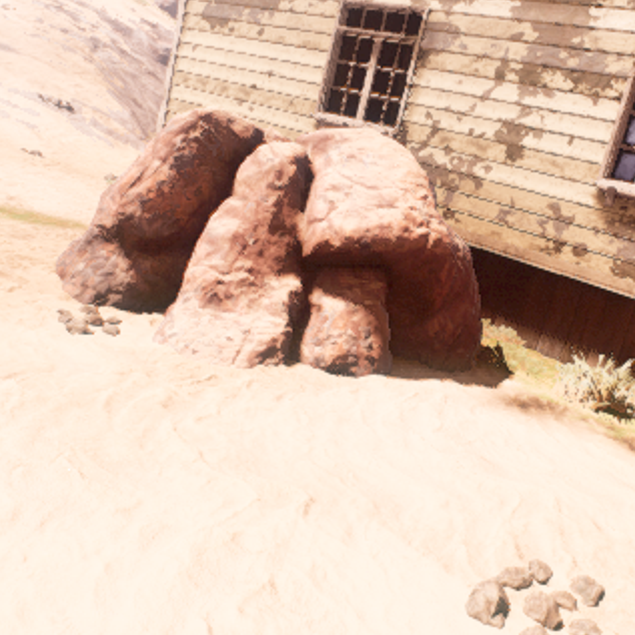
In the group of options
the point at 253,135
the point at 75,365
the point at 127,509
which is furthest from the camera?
the point at 253,135

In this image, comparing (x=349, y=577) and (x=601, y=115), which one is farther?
(x=601, y=115)

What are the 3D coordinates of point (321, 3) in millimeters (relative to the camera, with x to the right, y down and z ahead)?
(116, -4121, 8451)

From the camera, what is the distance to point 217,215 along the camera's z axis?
5093 millimetres

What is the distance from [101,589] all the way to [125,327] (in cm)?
266

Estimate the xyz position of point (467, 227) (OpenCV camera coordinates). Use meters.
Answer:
(1.73, -1.03, 7.05)

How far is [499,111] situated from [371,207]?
2701mm

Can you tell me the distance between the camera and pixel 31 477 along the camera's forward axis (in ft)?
9.20

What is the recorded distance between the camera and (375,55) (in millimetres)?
7910

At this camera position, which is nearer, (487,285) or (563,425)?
(563,425)

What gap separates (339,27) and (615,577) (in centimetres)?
741

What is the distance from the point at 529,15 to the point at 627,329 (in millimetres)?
3479

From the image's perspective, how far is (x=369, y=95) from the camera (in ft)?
26.3

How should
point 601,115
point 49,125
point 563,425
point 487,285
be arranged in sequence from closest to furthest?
1. point 563,425
2. point 601,115
3. point 487,285
4. point 49,125

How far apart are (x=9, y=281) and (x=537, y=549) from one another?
4.12m

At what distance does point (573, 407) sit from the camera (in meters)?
5.01

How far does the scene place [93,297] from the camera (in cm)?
509

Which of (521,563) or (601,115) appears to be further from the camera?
(601,115)

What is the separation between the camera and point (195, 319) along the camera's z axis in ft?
15.2

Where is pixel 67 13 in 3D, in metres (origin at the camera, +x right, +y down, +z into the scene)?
(-7.52, -9.57, 21.85)

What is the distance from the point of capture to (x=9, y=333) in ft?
13.9

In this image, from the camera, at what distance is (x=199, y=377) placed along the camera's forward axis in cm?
412

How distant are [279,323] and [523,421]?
189 centimetres
